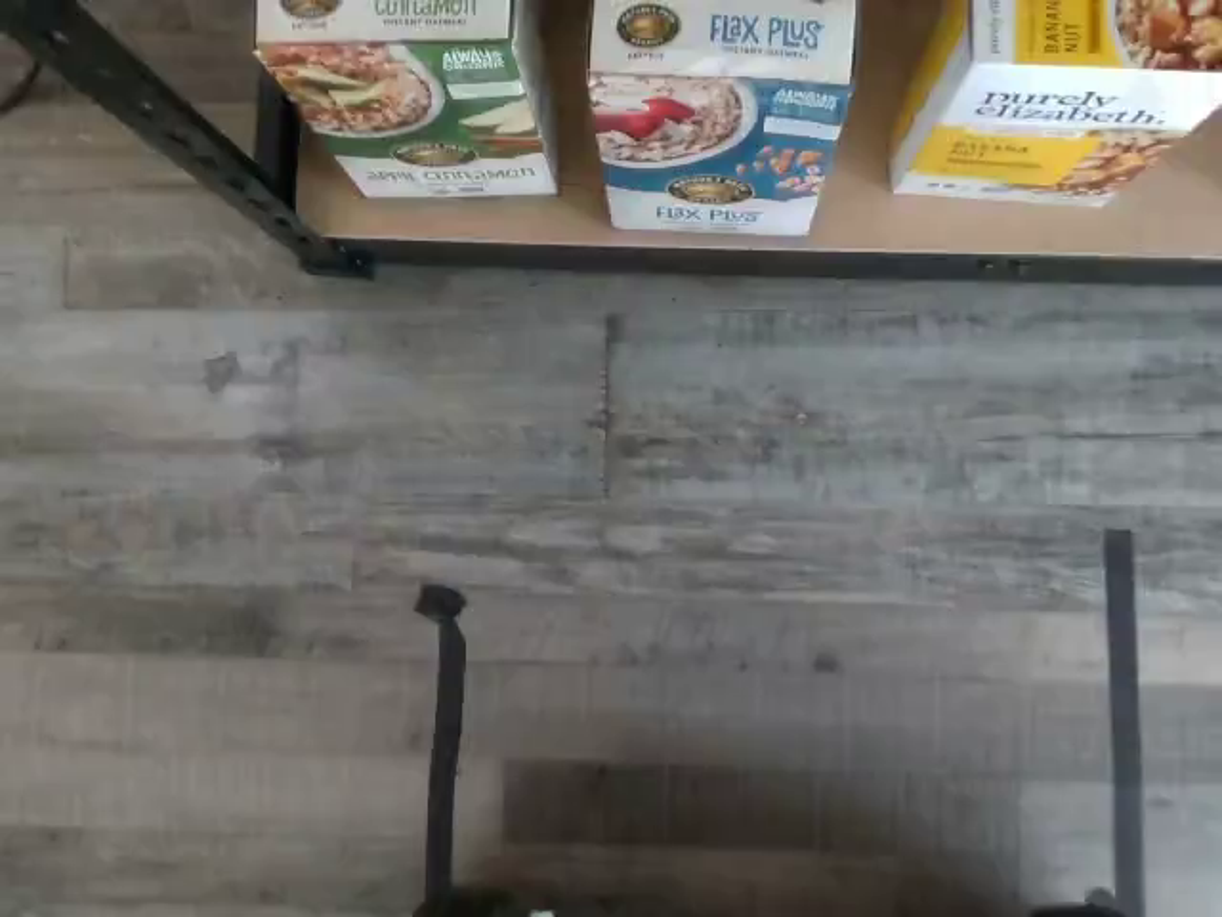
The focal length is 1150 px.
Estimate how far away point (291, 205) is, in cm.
68.7
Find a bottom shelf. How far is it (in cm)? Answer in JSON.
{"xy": [867, 214], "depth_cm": 73.4}
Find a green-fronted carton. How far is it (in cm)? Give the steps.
Location: (405, 96)
Edges: (291, 99), (547, 99)
Apparent size = 547 − 291 = 256 px
Actual size ≈ 13.6 cm
Depth = focal length × actual size ÷ apparent size = 1150 × 13.6 ÷ 256 = 61.1 cm
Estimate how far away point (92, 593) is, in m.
0.830
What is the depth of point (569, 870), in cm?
79.5
